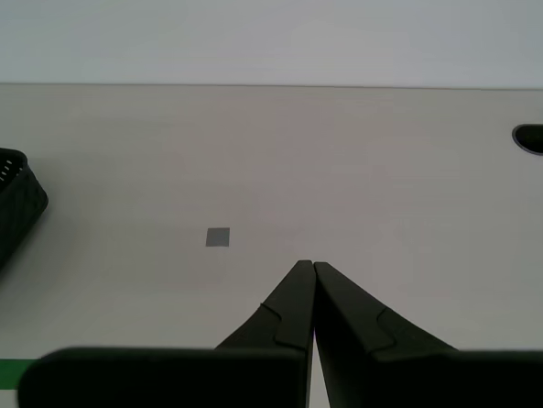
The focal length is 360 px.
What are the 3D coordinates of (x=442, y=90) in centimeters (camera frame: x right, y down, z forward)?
(25.8, -17.1, 52.7)

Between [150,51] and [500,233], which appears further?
[150,51]

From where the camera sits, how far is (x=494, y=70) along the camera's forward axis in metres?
0.496

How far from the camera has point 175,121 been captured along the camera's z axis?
50.4 centimetres

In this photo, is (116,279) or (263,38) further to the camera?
(263,38)

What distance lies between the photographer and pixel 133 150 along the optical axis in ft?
1.552

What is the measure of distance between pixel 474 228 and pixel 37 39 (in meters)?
0.619

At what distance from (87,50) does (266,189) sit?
333mm

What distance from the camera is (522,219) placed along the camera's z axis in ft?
1.283

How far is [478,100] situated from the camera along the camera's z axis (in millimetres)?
510

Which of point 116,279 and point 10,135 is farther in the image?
point 10,135

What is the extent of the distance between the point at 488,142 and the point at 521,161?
0.047 meters

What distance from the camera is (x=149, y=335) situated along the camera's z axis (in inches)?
13.39

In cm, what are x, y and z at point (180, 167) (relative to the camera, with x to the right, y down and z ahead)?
(-11.6, -4.7, 45.6)

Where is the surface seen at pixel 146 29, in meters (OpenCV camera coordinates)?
(-0.168, -0.235, 0.483)

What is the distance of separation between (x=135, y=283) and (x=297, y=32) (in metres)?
0.376

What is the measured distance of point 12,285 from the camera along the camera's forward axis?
1.212 ft

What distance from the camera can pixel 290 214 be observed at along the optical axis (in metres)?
0.419

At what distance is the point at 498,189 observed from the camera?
16.50 inches

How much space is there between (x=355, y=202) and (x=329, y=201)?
0.032 meters

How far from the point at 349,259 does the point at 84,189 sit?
329 millimetres
